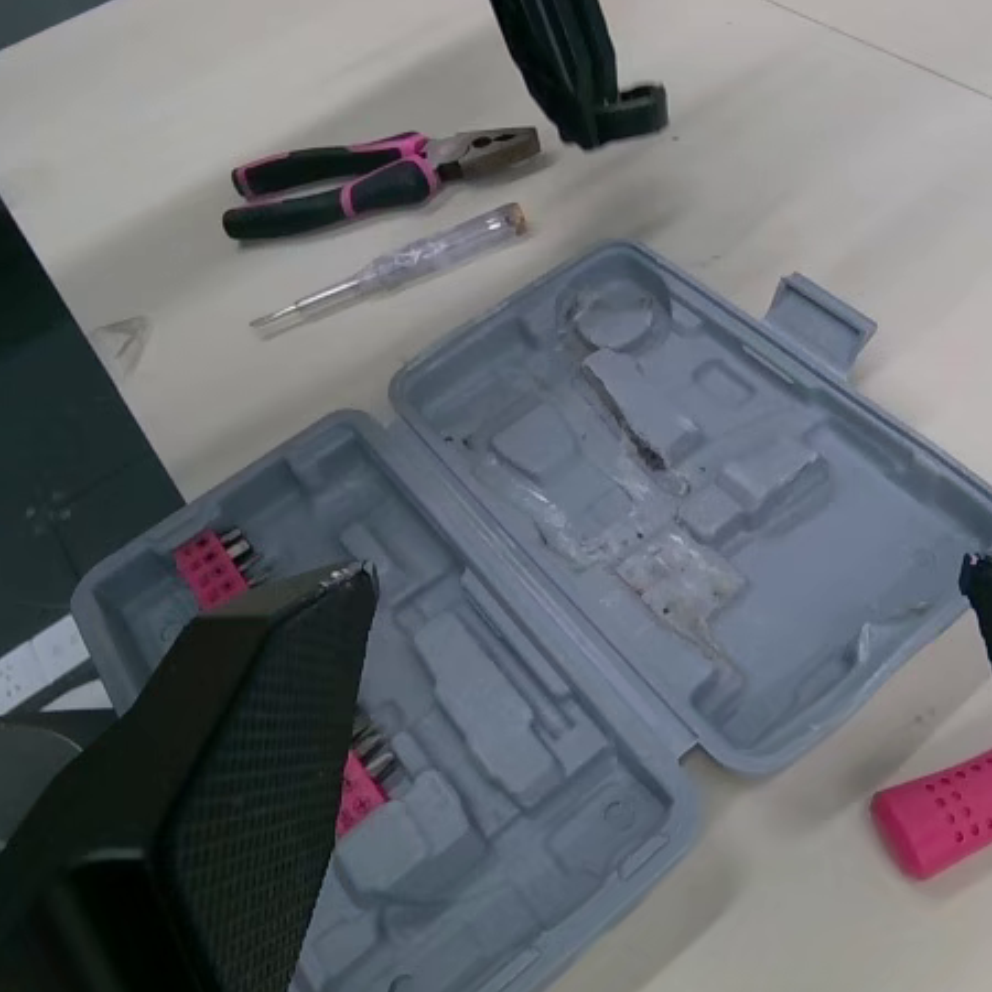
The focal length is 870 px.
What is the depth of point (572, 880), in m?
0.232
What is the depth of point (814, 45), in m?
0.451
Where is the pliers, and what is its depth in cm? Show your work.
Location: (402, 170)
Edge pixels: (228, 209), (536, 132)
Apparent span = √((536 - 228)² + (209 - 132)²) = 317 px
True span ≈ 15.3 cm
Distance = focal length · true span / apparent span = 870 · 15.3 / 317 = 42.0 cm
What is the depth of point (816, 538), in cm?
27.8
